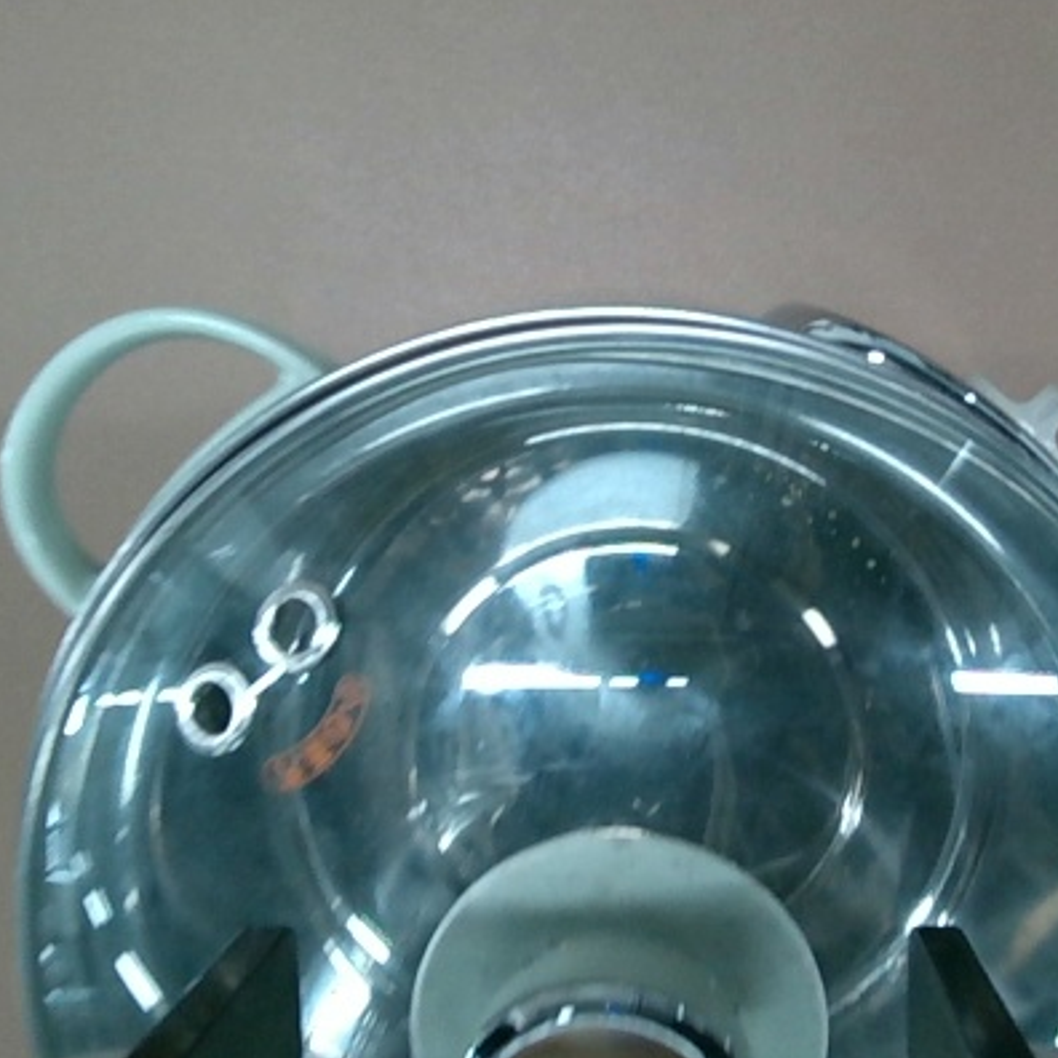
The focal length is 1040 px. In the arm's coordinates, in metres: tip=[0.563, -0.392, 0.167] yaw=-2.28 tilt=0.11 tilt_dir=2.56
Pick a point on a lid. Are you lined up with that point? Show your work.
Lid: at (725, 586)
Where the gripper would land: (606, 948)
Gap right in the image: about 0.027 m
Gap up in the image: about 0.030 m
Image right, in the arm's axes = (cos(yaw), sin(yaw)) = (cos(-2.28), sin(-2.28)) = (-0.651, -0.759)
Image up, in the arm's axes = (-sin(yaw), cos(yaw)) = (0.759, -0.651)
Move = gap right * image right + gap up * image up = 0.027 * (-0.651, -0.759) + 0.030 * (0.759, -0.651) = (0.005, -0.040) m
Goal = tip + move = (0.563, -0.392) + (0.005, -0.040) = (0.568, -0.432) m
Distance to move = sqrt(0.005^2 + (-0.040)^2) = 0.040 m
Lined up (within 0.02 m)? 0.040 >= 0.02, so no
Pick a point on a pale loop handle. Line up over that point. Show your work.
Pale loop handle: at (60, 565)
Where the gripper would land: (606, 948)
Gap right in the image: about -0.113 m
Gap up in the image: about 0.052 m
Image right, in the arm's axes = (cos(yaw), sin(yaw)) = (cos(-2.28), sin(-2.28)) = (-0.651, -0.759)
Image up, in the arm's axes = (-sin(yaw), cos(yaw)) = (0.759, -0.651)
Move = gap right * image right + gap up * image up = -0.113 * (-0.651, -0.759) + 0.052 * (0.759, -0.651) = (0.113, 0.052) m
Goal = tip + move = (0.563, -0.392) + (0.113, 0.052) = (0.676, -0.340) m
Distance to move = sqrt(0.113^2 + 0.052^2) = 0.124 m
Lined up before moving (within 0.02 m)? 0.124 >= 0.02, so no
